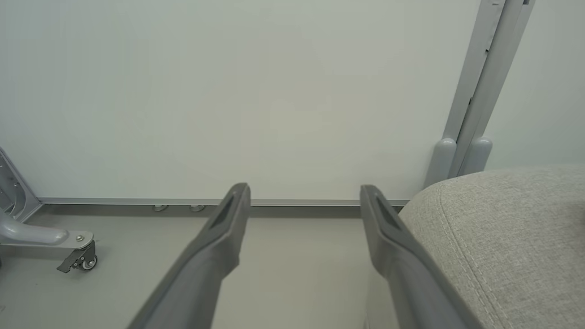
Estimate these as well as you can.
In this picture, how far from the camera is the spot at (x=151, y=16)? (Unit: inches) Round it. It's roughly 17 inches from the lens.
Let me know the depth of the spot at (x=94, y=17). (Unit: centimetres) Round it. Somewhere near 44 centimetres.
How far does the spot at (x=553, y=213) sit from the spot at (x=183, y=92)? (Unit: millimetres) approx 528 millimetres
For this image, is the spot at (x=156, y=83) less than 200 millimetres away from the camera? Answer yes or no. no
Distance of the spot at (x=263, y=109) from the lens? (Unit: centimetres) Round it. Somewhere near 52 centimetres.
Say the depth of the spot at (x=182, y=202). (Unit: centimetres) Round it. 66 centimetres or so.
